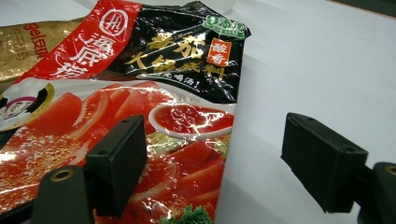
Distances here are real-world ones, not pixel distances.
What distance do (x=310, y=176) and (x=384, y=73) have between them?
218 mm

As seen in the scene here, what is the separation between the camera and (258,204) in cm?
12.4

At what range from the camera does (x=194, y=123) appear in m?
0.108

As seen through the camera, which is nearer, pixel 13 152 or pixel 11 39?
pixel 13 152

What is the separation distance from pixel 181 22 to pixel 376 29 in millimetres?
275

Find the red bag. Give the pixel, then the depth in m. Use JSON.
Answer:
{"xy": [154, 116], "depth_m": 0.105}

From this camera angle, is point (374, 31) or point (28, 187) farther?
point (374, 31)

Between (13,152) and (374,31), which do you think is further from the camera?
(374,31)

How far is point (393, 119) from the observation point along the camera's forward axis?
0.174 metres

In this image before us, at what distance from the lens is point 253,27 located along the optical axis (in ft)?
0.848

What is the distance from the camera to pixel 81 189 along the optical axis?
0.158ft

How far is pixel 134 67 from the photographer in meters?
0.148

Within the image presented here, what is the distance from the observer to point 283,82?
196 mm

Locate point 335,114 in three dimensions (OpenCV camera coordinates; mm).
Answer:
(119, 2, 174)

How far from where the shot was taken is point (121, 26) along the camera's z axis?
0.174 meters

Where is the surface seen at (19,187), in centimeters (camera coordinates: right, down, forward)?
(-6.3, 2.7, 7.1)

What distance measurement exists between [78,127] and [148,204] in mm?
46

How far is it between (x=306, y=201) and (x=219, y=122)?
2.99 inches
